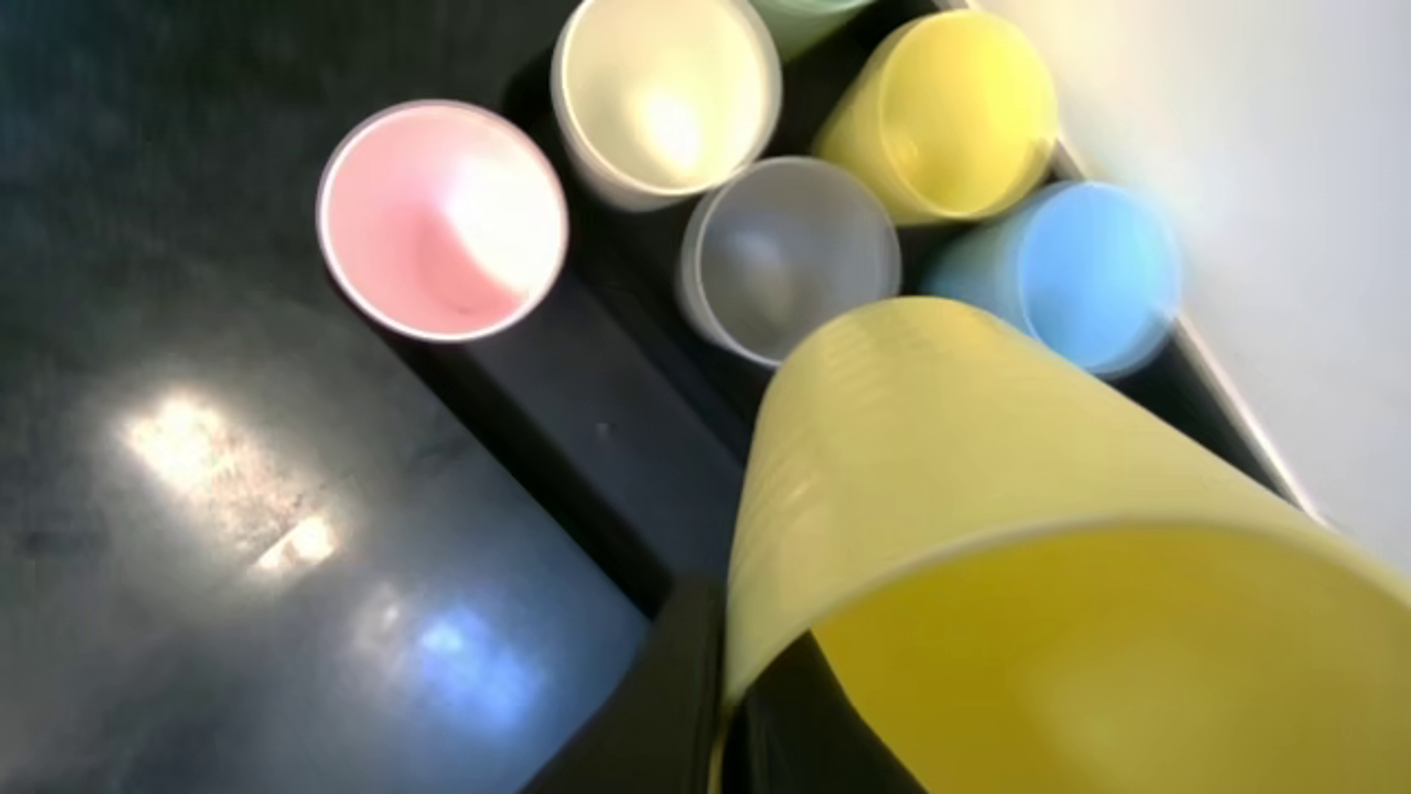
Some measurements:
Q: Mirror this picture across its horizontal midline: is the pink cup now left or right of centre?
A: left
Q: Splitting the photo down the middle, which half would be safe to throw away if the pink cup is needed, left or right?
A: right
